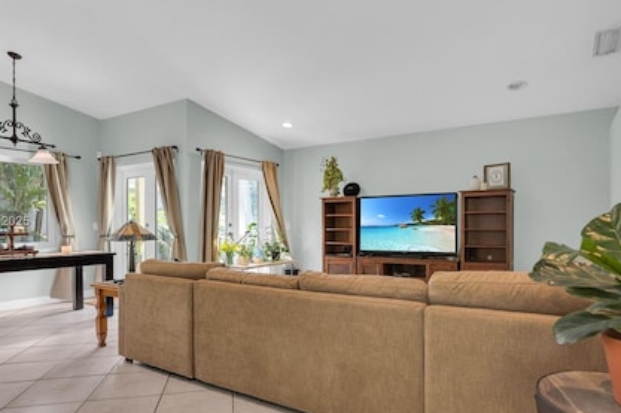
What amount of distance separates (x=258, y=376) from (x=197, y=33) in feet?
9.67

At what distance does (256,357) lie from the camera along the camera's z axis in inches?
90.3

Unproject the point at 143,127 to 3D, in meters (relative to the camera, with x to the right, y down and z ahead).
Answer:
(-2.24, -1.05, 5.45)

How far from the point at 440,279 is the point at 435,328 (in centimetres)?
23

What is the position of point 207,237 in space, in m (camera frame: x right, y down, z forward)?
(-1.33, 0.41, 5.17)

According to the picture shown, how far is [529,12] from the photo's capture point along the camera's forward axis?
2.98 m

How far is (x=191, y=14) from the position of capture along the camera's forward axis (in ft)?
11.1

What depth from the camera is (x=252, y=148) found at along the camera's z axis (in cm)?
611

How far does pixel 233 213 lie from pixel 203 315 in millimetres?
3506

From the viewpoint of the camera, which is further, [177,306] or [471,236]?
[471,236]

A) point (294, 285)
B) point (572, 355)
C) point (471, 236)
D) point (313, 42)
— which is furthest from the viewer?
point (471, 236)

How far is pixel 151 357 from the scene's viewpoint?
2849mm

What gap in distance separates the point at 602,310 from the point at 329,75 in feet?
11.6

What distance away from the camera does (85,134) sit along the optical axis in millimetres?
5735

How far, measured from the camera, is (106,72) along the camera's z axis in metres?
4.53

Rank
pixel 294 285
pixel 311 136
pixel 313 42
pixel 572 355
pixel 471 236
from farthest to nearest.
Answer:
pixel 311 136
pixel 471 236
pixel 313 42
pixel 294 285
pixel 572 355

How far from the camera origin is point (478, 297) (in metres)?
1.70

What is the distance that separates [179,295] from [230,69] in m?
2.55

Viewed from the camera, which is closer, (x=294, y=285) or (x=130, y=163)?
(x=294, y=285)

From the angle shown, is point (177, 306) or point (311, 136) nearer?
point (177, 306)

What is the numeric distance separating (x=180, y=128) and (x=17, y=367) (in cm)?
309

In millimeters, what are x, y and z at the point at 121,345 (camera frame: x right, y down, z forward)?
(-1451, 1069, 3040)

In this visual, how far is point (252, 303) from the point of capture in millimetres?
2302
